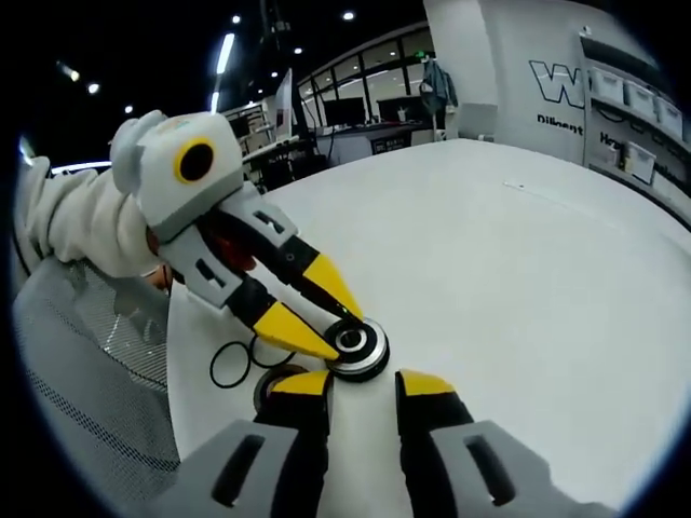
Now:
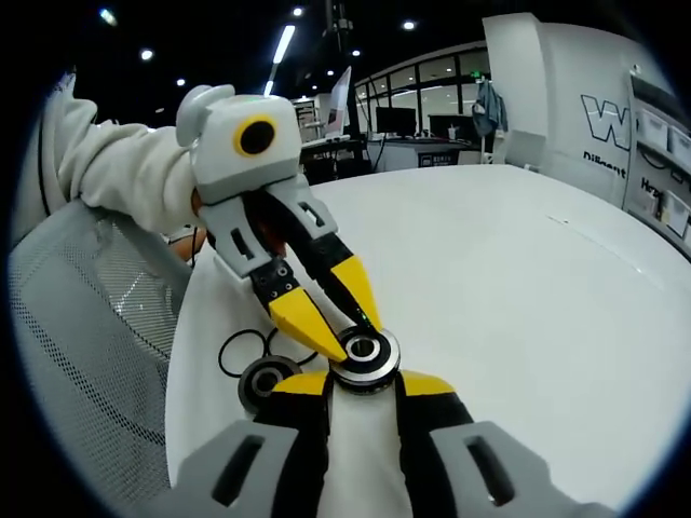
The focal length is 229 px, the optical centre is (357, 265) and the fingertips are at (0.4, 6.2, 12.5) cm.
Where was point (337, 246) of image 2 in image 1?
[302, 248]
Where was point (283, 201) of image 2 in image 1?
[238, 215]
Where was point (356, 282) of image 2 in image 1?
[330, 280]
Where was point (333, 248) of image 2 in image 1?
[298, 252]
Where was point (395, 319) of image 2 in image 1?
[376, 310]
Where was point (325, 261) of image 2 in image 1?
[295, 267]
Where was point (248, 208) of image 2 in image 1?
[205, 234]
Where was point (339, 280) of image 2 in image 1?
[313, 282]
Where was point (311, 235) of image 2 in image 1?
[274, 244]
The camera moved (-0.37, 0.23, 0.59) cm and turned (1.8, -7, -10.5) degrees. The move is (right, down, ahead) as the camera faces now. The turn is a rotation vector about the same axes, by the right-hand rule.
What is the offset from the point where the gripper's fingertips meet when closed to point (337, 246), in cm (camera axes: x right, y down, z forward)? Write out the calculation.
Same point in image 1: (302, 248)
Lens distortion: small
With the camera's turn undone = (302, 248) rotated by (-1.8, 7, 10.5) degrees = (334, 248)
Shift in x = 334 − 337 = -3 px, too small to triangulate
Estimated depth ≈ 14.2 cm
Right of the camera = (x − centre x) × depth / focal length = (337 − 357) × 14.2 / 229 = -1.2 cm
Down from the camera = (y − centre y) × depth / focal length = (246 − 265) × 14.2 / 229 = -1.2 cm
From the fingertips = (right, down, depth) − fingertips = (-1.2, -1.2, 14.2) − (0.4, 6.2, 12.5) = (-1.6, -7.4, 1.7) cm
Between the fingers? no
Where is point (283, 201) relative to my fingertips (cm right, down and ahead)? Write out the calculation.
Same point in image 1: (238, 215)
Lens distortion: too large to triangulate
Estimated depth ≈ 13.7 cm
Right of the camera ≈ -4.7 cm
Down from the camera ≈ -4.1 cm
From the fingertips = (right, down, depth) − fingertips = (-4.7, -4.1, 13.7) − (0.4, 6.2, 12.5) = (-5.1, -10.3, 1.2) cm
Between the fingers? no
